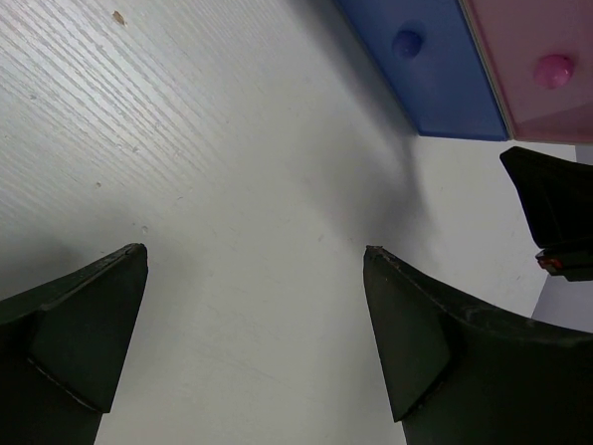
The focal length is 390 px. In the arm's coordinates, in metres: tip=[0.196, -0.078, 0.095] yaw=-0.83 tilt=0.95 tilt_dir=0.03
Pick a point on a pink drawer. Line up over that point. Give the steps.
Pink drawer: at (529, 12)
Spot straight below the gripper: (152, 215)
Offset right in the picture ≈ 0.152 m
Offset up in the picture ≈ 0.104 m
Picture right, in the arm's axes = (cos(yaw), sin(yaw)) = (cos(-0.83), sin(-0.83)) = (0.675, -0.738)
Picture up, in the arm's axes = (-sin(yaw), cos(yaw)) = (0.738, 0.675)
Move = offset right × picture right + offset up × picture up = 0.152 × (0.675, -0.738) + 0.104 × (0.738, 0.675) = (0.179, -0.042) m
Target = tip + move = (0.196, -0.078) + (0.179, -0.042) = (0.375, -0.120) m
Distance to move = √(0.179² + (-0.042)²) = 0.184 m
Lined up to begin with (within 0.02 m)? 0.184 ≥ 0.02, so no
